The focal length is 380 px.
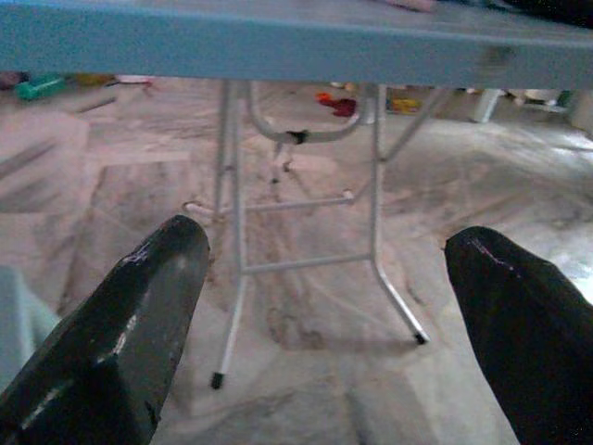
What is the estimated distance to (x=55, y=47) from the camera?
0.742 feet

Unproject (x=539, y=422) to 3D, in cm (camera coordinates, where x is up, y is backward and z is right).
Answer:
(-3.6, -6.7, 4.3)

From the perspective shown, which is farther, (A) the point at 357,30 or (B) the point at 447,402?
(B) the point at 447,402

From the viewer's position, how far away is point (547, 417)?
0.065 meters

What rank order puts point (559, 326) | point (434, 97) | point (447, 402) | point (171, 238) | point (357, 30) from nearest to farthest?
point (559, 326) → point (171, 238) → point (357, 30) → point (434, 97) → point (447, 402)

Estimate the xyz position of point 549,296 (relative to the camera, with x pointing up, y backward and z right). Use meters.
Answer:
(-0.014, -0.066, 0.045)

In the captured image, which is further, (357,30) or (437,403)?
(437,403)

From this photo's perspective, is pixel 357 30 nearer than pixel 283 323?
Yes

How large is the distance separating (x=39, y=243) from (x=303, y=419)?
33.07 inches

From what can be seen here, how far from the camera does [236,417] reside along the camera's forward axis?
30.72 inches

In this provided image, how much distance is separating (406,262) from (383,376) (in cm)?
37.6

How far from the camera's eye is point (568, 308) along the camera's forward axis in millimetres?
63

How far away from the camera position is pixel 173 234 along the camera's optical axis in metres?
0.086

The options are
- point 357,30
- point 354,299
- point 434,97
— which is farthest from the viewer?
point 354,299

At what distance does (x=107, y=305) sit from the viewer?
6.2 centimetres

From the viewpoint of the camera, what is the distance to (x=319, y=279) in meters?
1.044

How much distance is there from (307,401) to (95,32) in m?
0.790

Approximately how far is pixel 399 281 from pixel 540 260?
3.411ft

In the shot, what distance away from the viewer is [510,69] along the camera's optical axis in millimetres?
334

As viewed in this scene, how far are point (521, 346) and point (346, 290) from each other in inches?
38.27

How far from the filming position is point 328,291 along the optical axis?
1019 mm

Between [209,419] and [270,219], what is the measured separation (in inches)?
23.81

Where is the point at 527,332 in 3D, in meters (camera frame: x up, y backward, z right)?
(-0.021, -0.070, 0.043)
